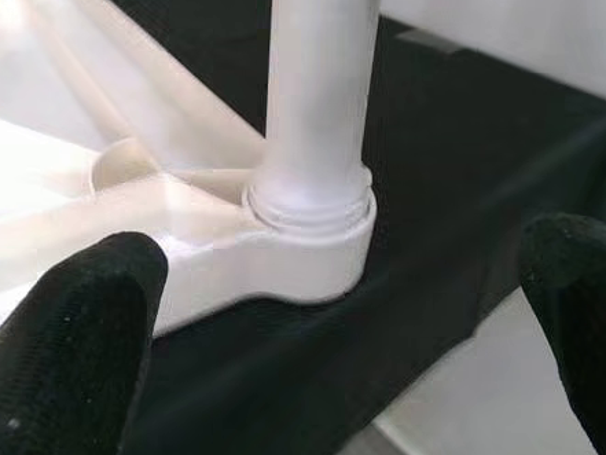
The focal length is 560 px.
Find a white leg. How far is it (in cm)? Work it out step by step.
Location: (311, 183)
Edges: (271, 68), (368, 79)
Span in pixels = √((368 - 271)² + (79 - 68)²) = 98 px
True span ≈ 3.6 cm
Distance from the camera = focal length · true span / span in pixels = 560 · 3.6 / 98 = 20.6 cm
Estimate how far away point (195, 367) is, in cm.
20.7
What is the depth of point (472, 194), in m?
0.317
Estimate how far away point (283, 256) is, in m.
0.220
